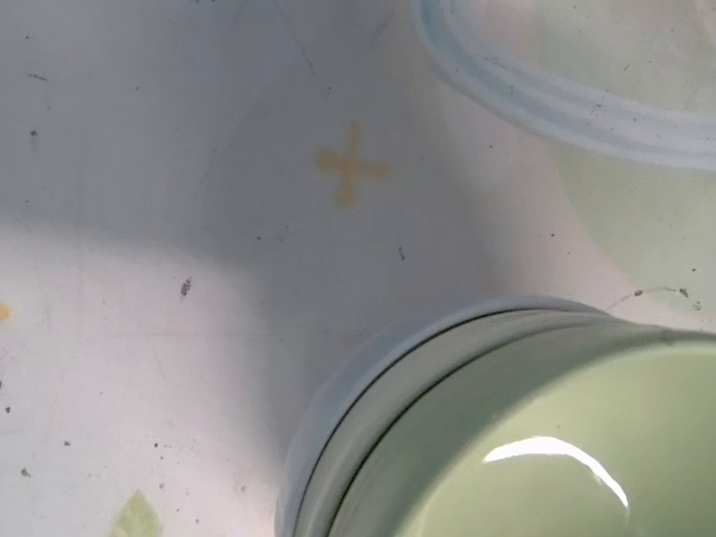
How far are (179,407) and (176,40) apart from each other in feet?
0.34

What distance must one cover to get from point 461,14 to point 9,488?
0.20 metres

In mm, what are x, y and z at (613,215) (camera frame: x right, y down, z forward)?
(93, -16, 211)

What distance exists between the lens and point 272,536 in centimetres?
18.2

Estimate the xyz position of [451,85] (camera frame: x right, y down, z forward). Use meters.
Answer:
(0.030, -0.054, 0.189)

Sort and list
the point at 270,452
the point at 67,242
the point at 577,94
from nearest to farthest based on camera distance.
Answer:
the point at 67,242
the point at 270,452
the point at 577,94

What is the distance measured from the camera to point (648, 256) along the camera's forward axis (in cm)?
21.6

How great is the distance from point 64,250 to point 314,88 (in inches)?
3.42

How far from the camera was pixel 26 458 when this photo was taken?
15.9cm

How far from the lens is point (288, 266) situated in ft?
0.58

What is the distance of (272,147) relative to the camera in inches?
6.86

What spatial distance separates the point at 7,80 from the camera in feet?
0.50

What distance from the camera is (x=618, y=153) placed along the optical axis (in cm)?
20.9

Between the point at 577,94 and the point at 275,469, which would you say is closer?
the point at 275,469

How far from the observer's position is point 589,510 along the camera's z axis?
0.470ft

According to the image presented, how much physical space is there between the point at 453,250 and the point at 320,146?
5.5cm

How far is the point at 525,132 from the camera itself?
19.8cm

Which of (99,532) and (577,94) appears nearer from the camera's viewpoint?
(99,532)

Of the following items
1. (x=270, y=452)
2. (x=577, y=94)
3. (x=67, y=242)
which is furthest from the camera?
(x=577, y=94)

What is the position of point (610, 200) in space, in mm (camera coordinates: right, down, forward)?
(91, -21, 210)

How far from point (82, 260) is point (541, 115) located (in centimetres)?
15.5

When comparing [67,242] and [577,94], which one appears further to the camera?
[577,94]

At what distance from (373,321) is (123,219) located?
0.08 meters
